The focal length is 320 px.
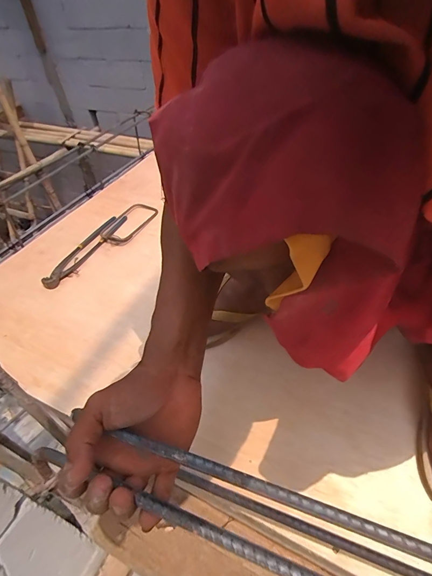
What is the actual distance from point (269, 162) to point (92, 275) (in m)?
0.577

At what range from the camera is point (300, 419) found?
415mm

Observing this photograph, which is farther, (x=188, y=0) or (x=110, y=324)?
(x=110, y=324)

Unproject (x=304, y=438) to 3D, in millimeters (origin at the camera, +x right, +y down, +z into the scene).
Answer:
(109, 186, 397)

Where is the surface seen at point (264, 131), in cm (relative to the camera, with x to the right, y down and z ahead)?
(1.8, -5.8, 11.9)

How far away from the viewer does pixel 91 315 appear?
558mm

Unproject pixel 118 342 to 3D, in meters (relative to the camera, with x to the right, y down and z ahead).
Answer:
(-0.155, 0.086, 0.515)

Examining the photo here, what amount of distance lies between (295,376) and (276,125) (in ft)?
1.295

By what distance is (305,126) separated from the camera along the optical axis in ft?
0.372

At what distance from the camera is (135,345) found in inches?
19.91

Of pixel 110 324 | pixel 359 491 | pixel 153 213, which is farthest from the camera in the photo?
pixel 153 213

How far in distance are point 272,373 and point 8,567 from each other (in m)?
0.337

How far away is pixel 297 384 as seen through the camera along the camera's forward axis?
1.467ft

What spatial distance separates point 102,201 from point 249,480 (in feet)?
2.542

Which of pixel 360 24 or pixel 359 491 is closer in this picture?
pixel 360 24

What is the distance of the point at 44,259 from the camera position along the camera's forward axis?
0.668m

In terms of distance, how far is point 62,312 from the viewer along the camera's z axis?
22.19 inches

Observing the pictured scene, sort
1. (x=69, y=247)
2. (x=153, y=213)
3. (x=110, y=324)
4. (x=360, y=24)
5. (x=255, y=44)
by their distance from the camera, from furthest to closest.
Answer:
1. (x=153, y=213)
2. (x=69, y=247)
3. (x=110, y=324)
4. (x=255, y=44)
5. (x=360, y=24)

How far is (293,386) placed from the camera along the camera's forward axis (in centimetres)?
44.5

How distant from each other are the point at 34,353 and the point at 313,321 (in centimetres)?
46.4

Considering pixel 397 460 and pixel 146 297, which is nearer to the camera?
pixel 397 460

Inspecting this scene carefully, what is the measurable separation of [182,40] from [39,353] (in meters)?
0.476

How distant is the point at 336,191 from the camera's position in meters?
0.101
